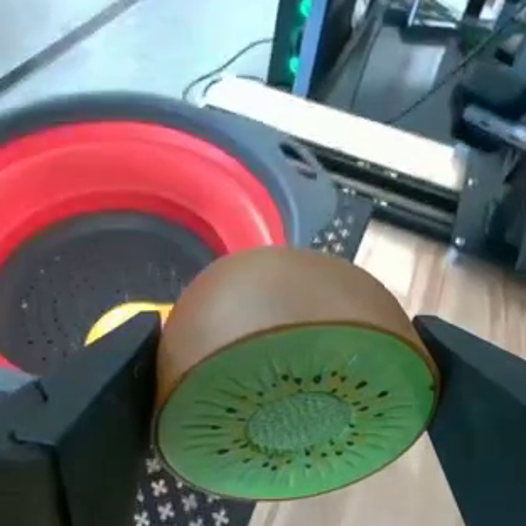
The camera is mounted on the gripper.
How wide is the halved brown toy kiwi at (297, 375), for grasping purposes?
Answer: 0.046 metres
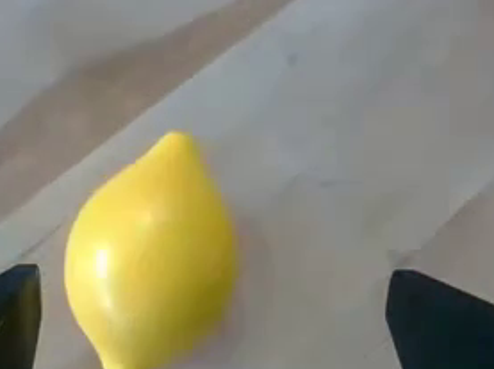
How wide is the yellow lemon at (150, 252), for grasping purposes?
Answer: 0.045 metres
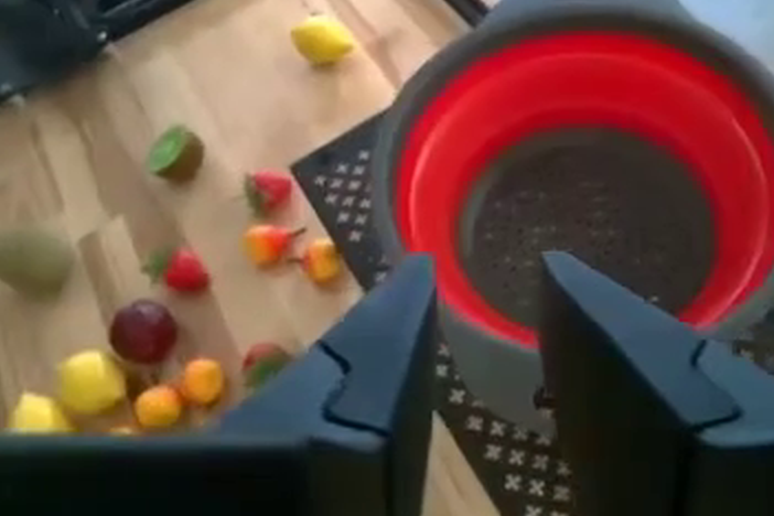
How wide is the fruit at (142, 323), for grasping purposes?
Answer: 0.046 metres
